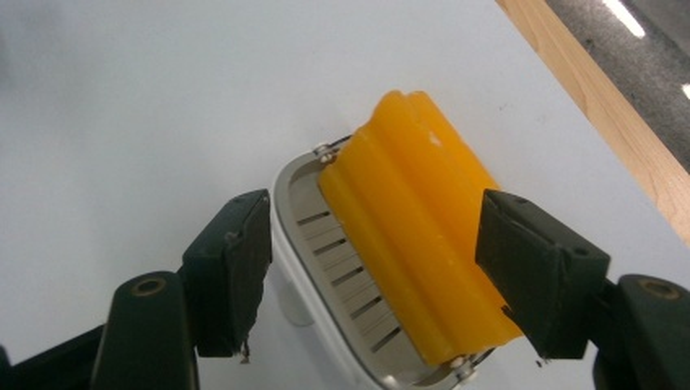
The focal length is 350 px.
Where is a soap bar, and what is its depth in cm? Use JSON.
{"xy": [404, 182], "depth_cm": 15.8}
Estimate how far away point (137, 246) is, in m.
0.207
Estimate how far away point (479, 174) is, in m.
0.153
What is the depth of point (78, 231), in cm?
20.8
